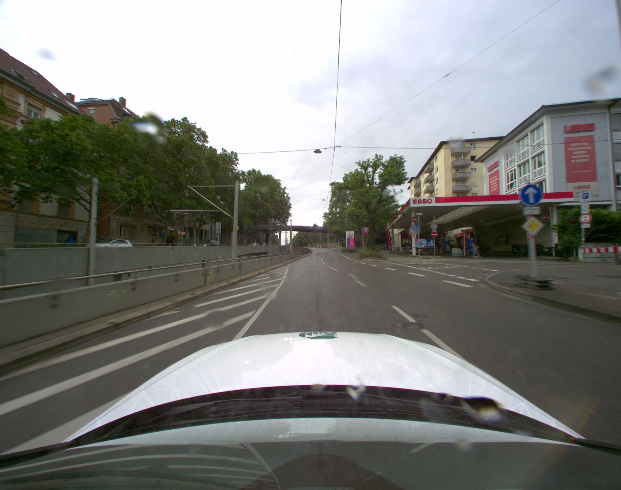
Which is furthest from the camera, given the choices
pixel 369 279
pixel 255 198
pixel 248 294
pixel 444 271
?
pixel 255 198

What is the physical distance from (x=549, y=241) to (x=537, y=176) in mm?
7739

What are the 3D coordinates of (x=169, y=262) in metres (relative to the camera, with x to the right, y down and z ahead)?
(-11.80, 1.49, 18.91)

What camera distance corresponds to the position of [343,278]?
10.7 meters

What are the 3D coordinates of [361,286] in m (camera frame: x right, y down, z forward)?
(1.74, 1.56, 8.60)

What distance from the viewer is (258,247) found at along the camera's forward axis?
42814 millimetres

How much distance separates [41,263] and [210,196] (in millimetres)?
25505

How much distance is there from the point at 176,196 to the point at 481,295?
36179mm

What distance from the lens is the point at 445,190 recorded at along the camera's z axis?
170 ft

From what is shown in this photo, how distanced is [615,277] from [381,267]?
9.58 m

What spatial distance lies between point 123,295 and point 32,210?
109 ft

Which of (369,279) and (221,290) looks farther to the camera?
(369,279)

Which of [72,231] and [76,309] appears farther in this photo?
[72,231]

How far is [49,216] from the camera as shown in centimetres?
2619

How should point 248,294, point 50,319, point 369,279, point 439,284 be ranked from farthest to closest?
1. point 369,279
2. point 439,284
3. point 248,294
4. point 50,319

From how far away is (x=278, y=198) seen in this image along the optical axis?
2913 inches

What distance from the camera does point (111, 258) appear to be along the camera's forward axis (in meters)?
13.9

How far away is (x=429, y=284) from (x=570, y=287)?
3.52 meters

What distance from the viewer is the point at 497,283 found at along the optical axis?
7291mm

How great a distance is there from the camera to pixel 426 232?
51.5m

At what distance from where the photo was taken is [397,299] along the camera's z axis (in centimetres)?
633

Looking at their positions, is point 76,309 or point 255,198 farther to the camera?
point 255,198

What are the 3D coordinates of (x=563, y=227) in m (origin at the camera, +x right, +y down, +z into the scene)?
(22.55, -1.44, 21.07)
